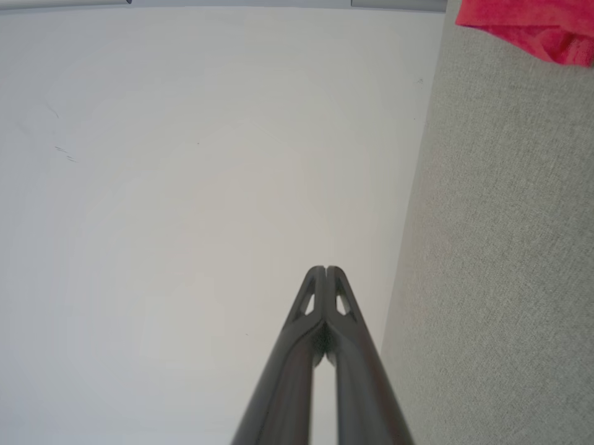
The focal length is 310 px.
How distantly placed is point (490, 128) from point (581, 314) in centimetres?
13.3

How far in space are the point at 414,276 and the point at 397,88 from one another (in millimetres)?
363

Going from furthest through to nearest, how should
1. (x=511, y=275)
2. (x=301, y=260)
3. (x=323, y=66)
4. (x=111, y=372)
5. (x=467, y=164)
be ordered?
1. (x=111, y=372)
2. (x=301, y=260)
3. (x=323, y=66)
4. (x=467, y=164)
5. (x=511, y=275)

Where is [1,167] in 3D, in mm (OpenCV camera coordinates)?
(-600, -111, 642)

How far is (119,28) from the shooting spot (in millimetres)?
522

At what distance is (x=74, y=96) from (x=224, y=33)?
0.989ft

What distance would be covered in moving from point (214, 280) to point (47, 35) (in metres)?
0.56

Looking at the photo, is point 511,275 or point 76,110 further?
point 76,110

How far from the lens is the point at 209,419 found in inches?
38.75

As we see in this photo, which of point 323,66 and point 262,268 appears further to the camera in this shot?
point 262,268

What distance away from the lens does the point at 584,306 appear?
0.13 metres

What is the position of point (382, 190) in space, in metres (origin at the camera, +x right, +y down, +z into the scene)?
(0.178, -0.067, 0.627)

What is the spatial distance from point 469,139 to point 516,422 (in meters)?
0.20

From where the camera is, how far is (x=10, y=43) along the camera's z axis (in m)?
0.54

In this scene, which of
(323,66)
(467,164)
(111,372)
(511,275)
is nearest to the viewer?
(511,275)

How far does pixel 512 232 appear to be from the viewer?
0.18 m

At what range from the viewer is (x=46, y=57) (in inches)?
21.54

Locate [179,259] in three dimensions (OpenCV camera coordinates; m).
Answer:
(-0.268, 0.084, 0.721)

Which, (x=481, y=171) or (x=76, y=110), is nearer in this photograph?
(x=481, y=171)

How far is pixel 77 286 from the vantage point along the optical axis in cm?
76.7

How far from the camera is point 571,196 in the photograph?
136 millimetres

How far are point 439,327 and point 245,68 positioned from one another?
507mm

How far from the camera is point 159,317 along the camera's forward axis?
801 millimetres
